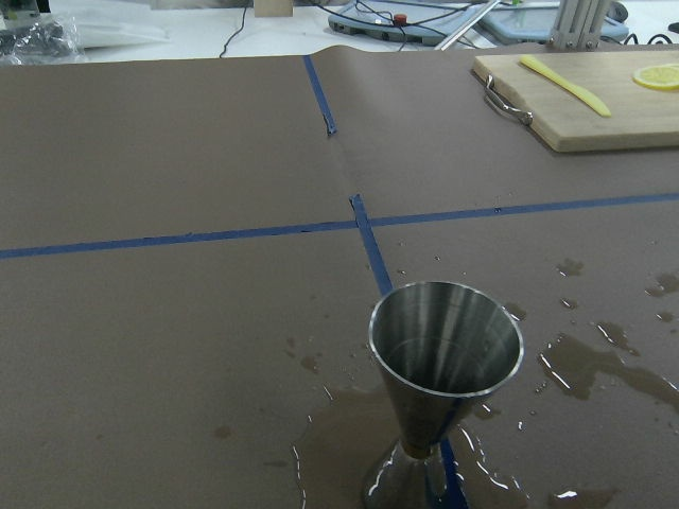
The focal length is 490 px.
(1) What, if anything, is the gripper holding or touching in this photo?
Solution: No gripper fingers are visible, and nothing appears to be held.
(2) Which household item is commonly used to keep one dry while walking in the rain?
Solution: An umbrella
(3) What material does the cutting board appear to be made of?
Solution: Light-coloured wood
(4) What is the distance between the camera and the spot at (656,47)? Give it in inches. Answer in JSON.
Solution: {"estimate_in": 29.4}
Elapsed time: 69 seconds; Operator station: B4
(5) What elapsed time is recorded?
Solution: The recorded elapsed time is 69 seconds.
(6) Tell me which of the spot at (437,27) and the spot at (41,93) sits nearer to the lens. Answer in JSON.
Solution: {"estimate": "spot at (41,93)"}
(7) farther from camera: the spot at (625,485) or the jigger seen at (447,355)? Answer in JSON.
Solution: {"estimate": "spot at (625,485)"}
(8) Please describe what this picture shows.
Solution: A double-ended jigger stands on a wet brown surface marked with blue tape, with a cutting board bearing a yellow knife and a lemon slice near the upper right.
